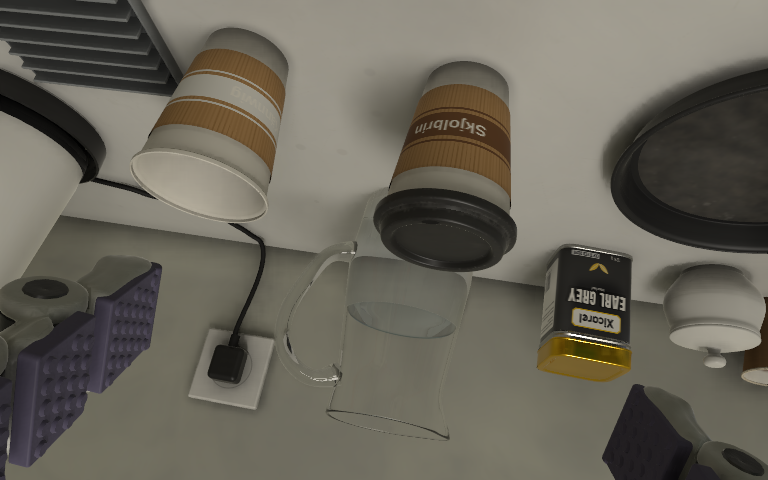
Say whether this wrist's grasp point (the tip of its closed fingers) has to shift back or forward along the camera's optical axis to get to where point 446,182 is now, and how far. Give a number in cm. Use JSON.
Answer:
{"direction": "forward", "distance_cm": 19.6}

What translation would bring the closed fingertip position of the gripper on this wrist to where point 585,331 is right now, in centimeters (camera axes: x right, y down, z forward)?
(18.9, 5.6, 41.6)

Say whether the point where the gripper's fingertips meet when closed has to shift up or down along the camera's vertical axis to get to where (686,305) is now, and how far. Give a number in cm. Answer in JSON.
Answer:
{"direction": "down", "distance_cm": 3.2}

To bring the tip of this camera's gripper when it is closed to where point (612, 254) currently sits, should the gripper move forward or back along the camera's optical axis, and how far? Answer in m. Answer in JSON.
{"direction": "forward", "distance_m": 0.449}

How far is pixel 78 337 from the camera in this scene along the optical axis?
0.106m

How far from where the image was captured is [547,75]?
39.1 cm

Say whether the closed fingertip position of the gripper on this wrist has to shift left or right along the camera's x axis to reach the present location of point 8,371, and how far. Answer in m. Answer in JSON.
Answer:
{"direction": "left", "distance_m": 0.063}

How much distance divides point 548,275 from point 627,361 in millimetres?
123

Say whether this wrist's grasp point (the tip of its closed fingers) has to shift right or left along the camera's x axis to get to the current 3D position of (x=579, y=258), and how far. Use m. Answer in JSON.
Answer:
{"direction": "right", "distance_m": 0.193}

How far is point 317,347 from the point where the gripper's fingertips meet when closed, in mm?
578

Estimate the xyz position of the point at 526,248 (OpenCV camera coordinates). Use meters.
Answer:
(0.151, 0.009, 0.630)

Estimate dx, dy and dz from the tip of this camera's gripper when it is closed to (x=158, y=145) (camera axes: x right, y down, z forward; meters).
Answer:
(-0.137, -0.087, 0.210)

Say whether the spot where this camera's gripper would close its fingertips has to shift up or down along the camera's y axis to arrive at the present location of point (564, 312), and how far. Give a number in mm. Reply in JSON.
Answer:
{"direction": "down", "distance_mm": 39}

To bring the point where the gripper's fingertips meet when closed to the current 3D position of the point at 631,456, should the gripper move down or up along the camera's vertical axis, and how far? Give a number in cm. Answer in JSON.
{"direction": "down", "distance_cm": 2.0}

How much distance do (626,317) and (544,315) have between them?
0.270ft

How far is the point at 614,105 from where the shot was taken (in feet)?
1.327

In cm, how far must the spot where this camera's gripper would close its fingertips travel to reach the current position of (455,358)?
56.2

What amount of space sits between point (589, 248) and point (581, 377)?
13.4 centimetres

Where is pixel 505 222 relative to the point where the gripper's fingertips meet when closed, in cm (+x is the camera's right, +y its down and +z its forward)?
(6.9, -4.0, 19.7)

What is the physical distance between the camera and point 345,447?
660 millimetres
